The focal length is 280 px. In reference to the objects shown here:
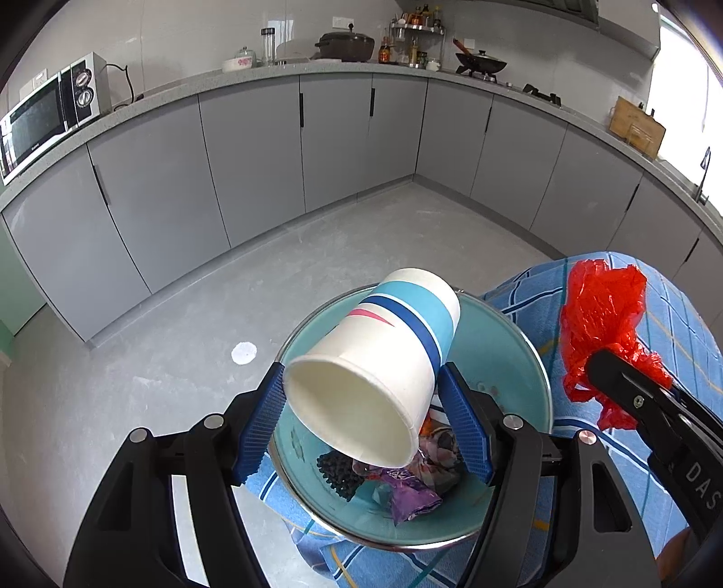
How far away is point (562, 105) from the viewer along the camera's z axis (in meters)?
1.063

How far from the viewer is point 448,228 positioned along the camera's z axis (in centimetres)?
141.6

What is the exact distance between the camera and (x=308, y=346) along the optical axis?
0.220m

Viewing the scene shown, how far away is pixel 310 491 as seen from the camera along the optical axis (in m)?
0.148

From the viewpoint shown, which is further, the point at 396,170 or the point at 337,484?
the point at 396,170

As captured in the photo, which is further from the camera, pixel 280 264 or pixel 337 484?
pixel 280 264

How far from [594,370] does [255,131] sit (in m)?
1.086

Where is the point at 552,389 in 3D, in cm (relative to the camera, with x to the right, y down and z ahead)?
(15.8, 7.6, 18.3)

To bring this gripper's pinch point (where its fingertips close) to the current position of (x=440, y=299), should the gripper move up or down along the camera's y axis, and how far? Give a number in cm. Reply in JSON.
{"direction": "up", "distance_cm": 3.4}

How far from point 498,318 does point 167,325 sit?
43.66 inches

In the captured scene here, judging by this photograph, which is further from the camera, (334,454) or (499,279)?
(499,279)

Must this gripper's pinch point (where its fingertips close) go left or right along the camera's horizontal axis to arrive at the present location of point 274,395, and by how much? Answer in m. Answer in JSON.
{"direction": "left", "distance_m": 0.033}

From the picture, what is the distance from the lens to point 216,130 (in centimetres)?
71.7

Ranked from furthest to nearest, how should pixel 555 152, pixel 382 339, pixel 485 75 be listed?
pixel 485 75 > pixel 555 152 > pixel 382 339

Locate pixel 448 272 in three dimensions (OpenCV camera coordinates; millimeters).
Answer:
(382, -112, 1188)

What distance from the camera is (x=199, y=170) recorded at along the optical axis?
0.767 m

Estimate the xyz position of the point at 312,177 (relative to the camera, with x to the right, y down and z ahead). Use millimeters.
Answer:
(-221, -542, 1154)

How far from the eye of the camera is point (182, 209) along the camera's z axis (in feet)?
2.632

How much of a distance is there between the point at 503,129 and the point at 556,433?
57.52 inches

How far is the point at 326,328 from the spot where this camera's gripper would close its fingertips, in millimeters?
108

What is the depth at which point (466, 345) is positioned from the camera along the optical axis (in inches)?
10.78

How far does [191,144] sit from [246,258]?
0.578m

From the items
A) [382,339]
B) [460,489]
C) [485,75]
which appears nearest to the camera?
[382,339]

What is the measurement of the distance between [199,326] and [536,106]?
1738 millimetres

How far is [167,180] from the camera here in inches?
27.38

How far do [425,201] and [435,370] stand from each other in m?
1.638

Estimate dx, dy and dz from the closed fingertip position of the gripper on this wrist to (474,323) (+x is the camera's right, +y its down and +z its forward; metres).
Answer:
(0.109, -0.010, 0.123)
